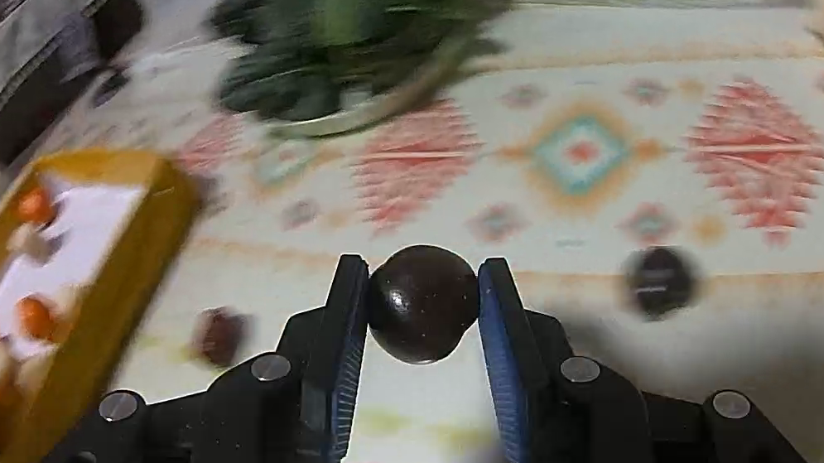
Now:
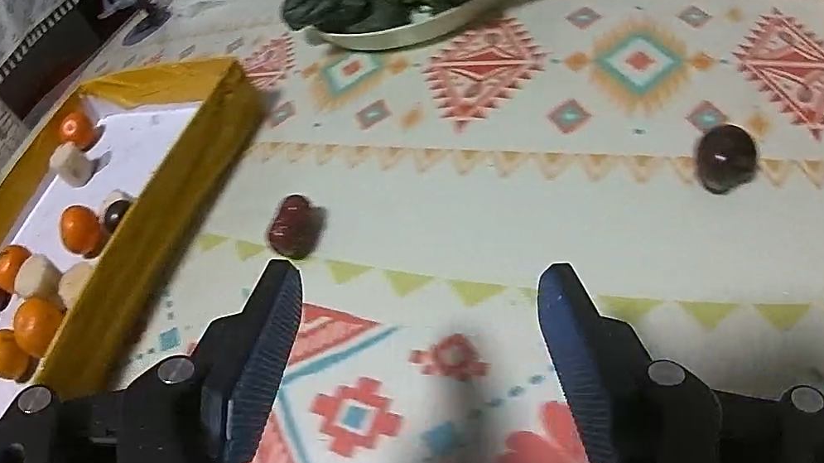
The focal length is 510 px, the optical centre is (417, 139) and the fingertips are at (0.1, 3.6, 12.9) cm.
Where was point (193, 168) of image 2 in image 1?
[128, 270]
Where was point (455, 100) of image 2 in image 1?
[381, 200]
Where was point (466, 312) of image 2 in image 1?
[377, 443]
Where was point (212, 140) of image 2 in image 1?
[146, 239]
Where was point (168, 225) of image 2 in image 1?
[107, 328]
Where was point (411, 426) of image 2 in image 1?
out of view
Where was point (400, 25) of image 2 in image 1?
[329, 112]
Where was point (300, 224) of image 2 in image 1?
[229, 338]
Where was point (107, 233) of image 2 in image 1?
[61, 323]
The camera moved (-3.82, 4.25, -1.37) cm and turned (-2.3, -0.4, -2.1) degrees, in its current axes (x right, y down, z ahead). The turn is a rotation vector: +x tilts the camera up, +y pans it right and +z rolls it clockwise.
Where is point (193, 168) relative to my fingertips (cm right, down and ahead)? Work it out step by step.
Same point in image 1: (128, 270)
Lens distortion: too large to triangulate
Depth by eye ≈ 27.5 cm
Right of the camera ≈ -12.9 cm
Down from the camera ≈ 1.7 cm
Offset = (right, down, depth) - fingertips = (-12.9, 1.7, 27.5) - (0.1, 3.6, 12.9) = (-13.0, -1.9, 14.6) cm
Between the fingers? no
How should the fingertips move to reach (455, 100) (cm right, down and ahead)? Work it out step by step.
Same point in image 1: (381, 200)
Lens distortion: small
Without the rotation = (381, 200) rotated by (2.3, 0.4, 2.1) degrees = (383, 178)
Parallax in y = 178 - 100 = 78 px
Pixels from centre = 178 - 139 = 39 px
Depth = (focal length × move down - pixels from centre × move ahead) / parallax = (510 × 4.25 - 39 × (-1.37)) / 78 = (2167.5 - (-53.43)) / 78 = 2220.93 / 78 = 28.5 cm
Right of the camera = (x - centre x) × depth / focal length = (455 - 417) × 28.5 / 510 = 2.1 cm
Down from the camera = (y - centre y) × depth / focal length = (100 - 139) × 28.5 / 510 = -2.2 cm
Offset = (right, down, depth) - fingertips = (2.1, -2.2, 28.5) - (0.1, 3.6, 12.9) = (2.0, -5.8, 15.6) cm
Between the fingers? no
